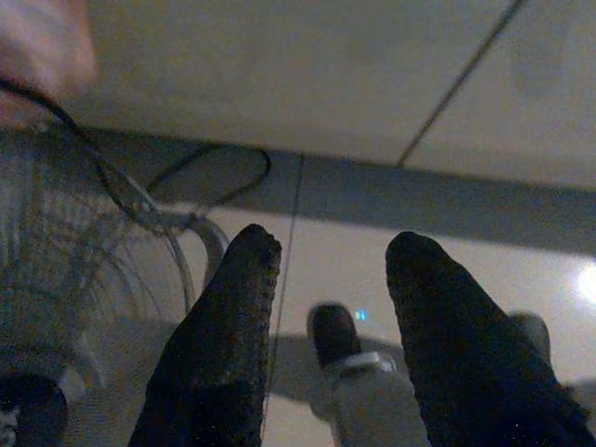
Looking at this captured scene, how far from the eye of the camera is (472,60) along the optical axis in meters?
0.315

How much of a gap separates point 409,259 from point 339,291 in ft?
1.783

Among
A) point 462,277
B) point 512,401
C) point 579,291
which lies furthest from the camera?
point 579,291

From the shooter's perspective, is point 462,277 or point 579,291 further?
point 579,291

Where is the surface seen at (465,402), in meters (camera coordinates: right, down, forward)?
(0.027, 0.029, 0.060)

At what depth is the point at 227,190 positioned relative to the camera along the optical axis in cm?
64.8

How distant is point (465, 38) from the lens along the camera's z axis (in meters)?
0.290

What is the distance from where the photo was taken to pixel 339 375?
0.284 m

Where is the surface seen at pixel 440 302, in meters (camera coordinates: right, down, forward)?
(0.027, 0.015, 0.072)

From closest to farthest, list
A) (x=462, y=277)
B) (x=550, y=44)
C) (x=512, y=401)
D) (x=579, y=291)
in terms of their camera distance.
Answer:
(x=512, y=401) < (x=462, y=277) < (x=550, y=44) < (x=579, y=291)

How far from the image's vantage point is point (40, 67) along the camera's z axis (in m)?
0.205

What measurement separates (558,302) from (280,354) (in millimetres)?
456

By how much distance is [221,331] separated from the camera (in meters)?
0.065

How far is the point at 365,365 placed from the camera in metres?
0.281

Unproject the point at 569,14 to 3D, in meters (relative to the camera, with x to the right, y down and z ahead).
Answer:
(0.182, -0.142, 0.251)

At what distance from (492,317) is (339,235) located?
570 millimetres

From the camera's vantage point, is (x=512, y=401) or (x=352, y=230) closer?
(x=512, y=401)

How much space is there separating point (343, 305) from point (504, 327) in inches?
22.22

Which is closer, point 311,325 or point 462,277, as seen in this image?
point 462,277

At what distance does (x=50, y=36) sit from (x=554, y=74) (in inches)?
14.39

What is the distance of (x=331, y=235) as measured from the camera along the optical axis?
636mm

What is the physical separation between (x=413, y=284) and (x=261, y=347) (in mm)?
36

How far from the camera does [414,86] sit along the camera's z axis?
368 millimetres
